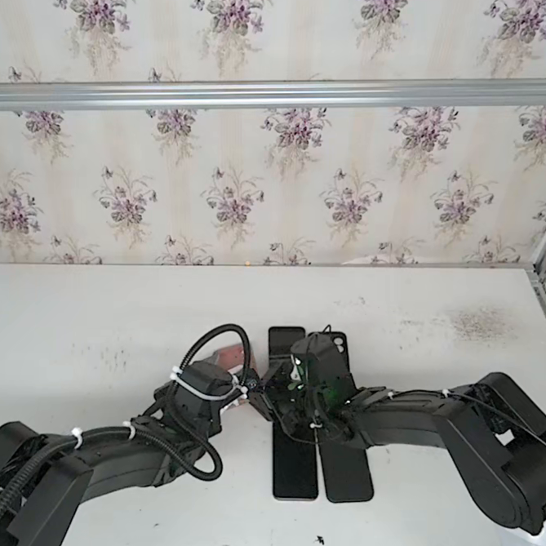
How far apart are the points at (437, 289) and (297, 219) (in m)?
0.326
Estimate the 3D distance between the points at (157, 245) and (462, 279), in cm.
64.7
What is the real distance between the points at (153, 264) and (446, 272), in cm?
62.2
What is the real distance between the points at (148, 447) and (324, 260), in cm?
74.5
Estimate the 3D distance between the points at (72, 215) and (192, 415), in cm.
62.9
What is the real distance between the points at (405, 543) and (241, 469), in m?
0.268
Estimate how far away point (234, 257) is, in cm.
126.1
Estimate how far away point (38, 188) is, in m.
1.156
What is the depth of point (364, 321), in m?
1.166
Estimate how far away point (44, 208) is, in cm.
119.1
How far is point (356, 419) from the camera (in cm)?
75.2
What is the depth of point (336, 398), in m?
0.819
